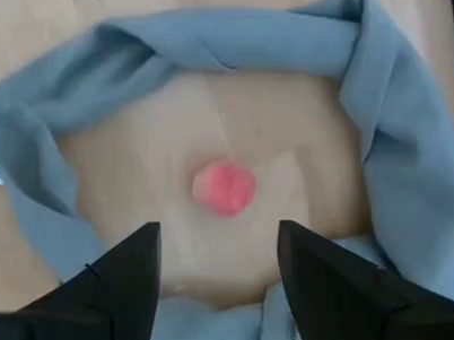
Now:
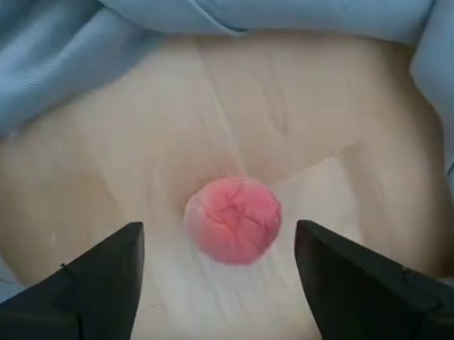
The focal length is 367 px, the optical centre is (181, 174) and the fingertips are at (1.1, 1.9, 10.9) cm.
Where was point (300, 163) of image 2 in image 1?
[269, 153]
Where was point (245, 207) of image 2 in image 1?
[233, 182]
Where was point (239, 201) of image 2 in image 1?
[229, 178]
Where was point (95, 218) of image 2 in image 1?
[134, 184]
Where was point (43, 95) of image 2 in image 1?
[113, 105]
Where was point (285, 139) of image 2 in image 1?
[259, 138]
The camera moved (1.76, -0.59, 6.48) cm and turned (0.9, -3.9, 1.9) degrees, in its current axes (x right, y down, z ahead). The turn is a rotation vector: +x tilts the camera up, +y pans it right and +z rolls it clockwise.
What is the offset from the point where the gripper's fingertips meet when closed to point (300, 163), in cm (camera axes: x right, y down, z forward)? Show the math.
Match in image 1: (269, 153)
Lens distortion: small
Corrected for the turn = (269, 153) rotated by (-0.9, 3.9, -1.9) degrees = (295, 155)
Parallax in y = 155 - 163 = -8 px, too small to triangulate
Depth by eye ≈ 13.6 cm
Right of the camera = (x - centre x) * depth / focal length = (300 - 181) * 13.6 / 367 = 4.4 cm
Down from the camera = (y - centre y) * depth / focal length = (163 - 174) * 13.6 / 367 = -0.4 cm
Offset = (right, down, depth) - fingertips = (4.4, -0.4, 13.6) - (1.1, 1.9, 10.9) = (3.3, -2.3, 2.7) cm
Between the fingers? no
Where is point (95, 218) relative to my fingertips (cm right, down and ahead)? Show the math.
Match in image 1: (134, 184)
Lens distortion: small
Corrected for the turn = (134, 184) rotated by (-0.9, 3.9, -1.9) degrees = (160, 191)
Parallax in x = 160 - 95 = 65 px
Pixels from centre = 160 - 181 = -21 px
Depth = (focal length * move right - pixels from centre * move ahead) / parallax = (367 * 1.76 - (-21) * 6.48) / 65 = (645.92 - (-136.08)) / 65 = 782 / 65 = 12.0 cm
Right of the camera = (x - centre x) * depth / focal length = (95 - 181) * 12.0 / 367 = -2.8 cm
Down from the camera = (y - centre y) * depth / focal length = (218 - 174) * 12.0 / 367 = 1.4 cm
Offset = (right, down, depth) - fingertips = (-2.8, 1.4, 12.0) - (1.1, 1.9, 10.9) = (-3.9, -0.5, 1.1) cm
Between the fingers? maybe
